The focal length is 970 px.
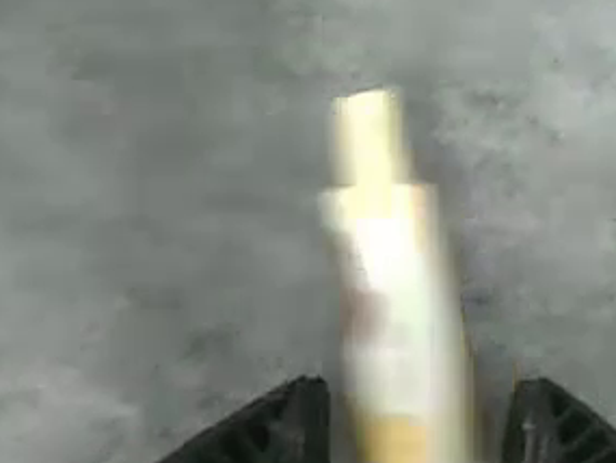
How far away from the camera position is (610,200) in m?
0.120

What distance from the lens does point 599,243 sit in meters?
0.120

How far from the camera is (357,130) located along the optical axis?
0.119 m

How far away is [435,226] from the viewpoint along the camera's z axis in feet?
0.399

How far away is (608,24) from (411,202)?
33mm

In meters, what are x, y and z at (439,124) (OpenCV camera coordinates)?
(0.017, -0.013, 0.122)

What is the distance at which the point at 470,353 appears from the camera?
4.83 inches

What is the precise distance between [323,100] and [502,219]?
0.027 m

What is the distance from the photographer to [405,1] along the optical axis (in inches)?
4.76

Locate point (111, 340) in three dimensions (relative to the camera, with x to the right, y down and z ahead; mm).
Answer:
(-25, 14, 128)

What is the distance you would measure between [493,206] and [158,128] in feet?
0.142

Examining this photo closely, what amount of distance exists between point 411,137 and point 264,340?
0.032 metres

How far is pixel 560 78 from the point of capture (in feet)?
0.392

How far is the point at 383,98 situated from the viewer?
0.394 feet

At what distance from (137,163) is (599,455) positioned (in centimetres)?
6.7

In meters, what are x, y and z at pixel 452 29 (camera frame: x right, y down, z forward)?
(0.018, -0.025, 0.121)

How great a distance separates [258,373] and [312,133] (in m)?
0.032

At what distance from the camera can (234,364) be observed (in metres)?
0.127
